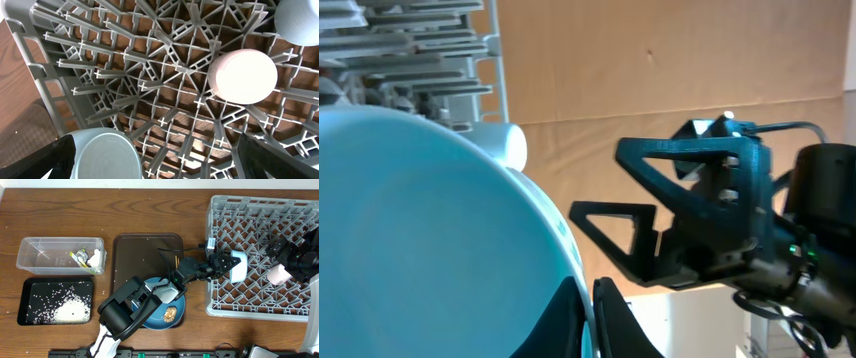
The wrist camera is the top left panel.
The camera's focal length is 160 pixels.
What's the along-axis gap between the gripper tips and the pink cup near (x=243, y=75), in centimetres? About 8.5 centimetres, forward only.
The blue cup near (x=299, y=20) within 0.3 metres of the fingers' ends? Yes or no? Yes.
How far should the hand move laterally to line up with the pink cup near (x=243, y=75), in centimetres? It's 8.7 centimetres to the right.
